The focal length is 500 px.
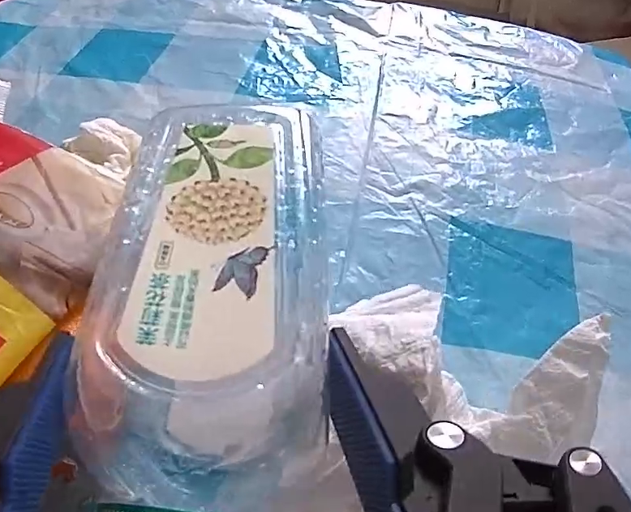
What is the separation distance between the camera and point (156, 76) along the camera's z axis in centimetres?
24.7

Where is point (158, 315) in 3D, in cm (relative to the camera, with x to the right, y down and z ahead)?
(-3.2, 1.2, 9.8)

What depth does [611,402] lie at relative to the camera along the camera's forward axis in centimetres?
14.8

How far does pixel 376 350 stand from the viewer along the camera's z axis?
0.398 feet

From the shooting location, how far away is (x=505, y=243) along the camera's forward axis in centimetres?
18.8

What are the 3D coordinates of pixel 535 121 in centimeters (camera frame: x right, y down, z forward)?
(11.8, -6.6, 23.8)

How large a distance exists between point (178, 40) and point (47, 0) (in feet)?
0.47

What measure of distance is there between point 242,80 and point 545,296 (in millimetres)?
178

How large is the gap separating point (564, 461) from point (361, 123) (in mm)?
182

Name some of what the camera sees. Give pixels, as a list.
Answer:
- clear plastic bottle [201,292]

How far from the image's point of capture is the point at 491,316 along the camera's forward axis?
6.62 inches

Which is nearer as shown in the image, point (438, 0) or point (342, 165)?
point (342, 165)

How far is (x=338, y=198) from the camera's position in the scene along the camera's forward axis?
199 millimetres

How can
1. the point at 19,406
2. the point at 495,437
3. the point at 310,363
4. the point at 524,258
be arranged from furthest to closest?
the point at 524,258
the point at 495,437
the point at 310,363
the point at 19,406

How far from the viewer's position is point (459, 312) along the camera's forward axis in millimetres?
169

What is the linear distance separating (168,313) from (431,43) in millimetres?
248

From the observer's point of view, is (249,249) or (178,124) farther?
(178,124)

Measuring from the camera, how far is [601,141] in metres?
0.23
